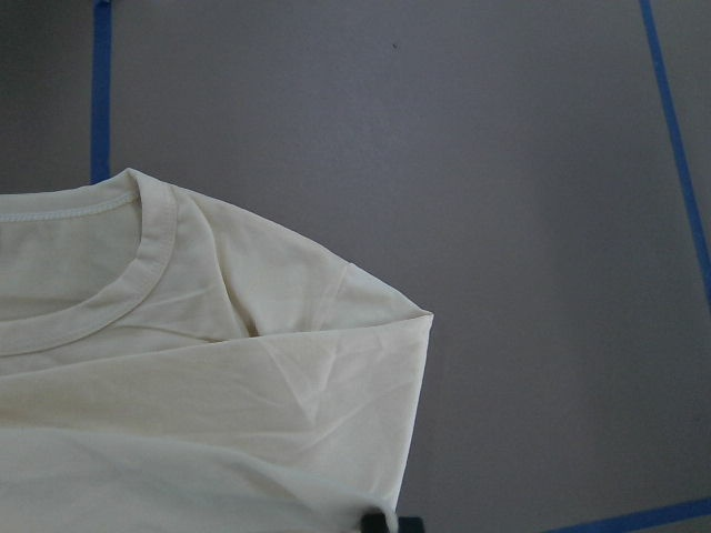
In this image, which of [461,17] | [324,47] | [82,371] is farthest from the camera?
[461,17]

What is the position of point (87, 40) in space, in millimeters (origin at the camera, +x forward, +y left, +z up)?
(310, 162, 138)

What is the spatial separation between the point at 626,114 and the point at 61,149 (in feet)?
1.256

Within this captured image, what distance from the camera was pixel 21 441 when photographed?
24.1 cm

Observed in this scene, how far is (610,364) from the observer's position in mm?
336

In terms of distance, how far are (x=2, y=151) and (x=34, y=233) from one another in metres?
0.052

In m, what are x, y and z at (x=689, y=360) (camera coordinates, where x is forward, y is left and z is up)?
(0.349, -0.226, -0.062)

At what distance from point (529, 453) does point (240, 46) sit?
0.311 metres

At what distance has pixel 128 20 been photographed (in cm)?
31.8

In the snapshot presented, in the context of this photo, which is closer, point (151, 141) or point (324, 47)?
point (151, 141)

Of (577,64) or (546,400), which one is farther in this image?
(577,64)

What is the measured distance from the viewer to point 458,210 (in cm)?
33.8

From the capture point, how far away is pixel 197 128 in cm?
31.2

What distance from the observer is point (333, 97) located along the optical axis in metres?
0.337

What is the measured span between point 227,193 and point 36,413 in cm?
15.3

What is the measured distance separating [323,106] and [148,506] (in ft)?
0.814

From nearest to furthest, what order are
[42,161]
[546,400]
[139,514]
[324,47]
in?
1. [139,514]
2. [42,161]
3. [546,400]
4. [324,47]

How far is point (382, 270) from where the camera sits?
31.8 cm

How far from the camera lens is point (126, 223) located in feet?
0.954

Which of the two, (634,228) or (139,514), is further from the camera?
(634,228)

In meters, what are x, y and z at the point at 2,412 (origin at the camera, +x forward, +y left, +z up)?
(0.256, 0.176, -0.071)

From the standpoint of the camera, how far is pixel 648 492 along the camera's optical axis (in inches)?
12.63

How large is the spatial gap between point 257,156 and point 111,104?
3.50 inches
